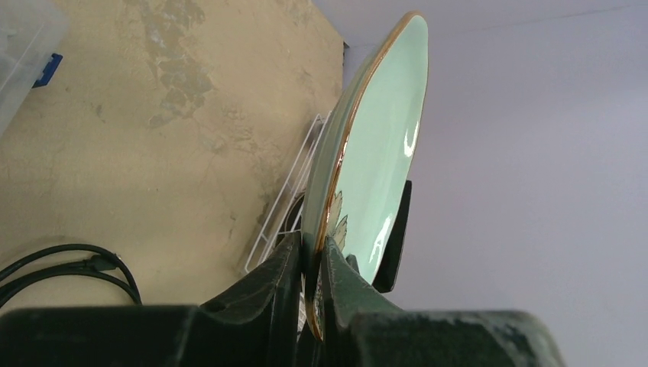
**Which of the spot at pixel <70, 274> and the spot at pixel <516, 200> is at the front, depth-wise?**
the spot at pixel <70, 274>

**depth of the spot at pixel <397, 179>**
10.4 inches

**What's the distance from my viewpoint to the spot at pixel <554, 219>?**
29.4 inches

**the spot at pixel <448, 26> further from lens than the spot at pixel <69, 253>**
yes

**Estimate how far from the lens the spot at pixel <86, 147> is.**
11.5 inches

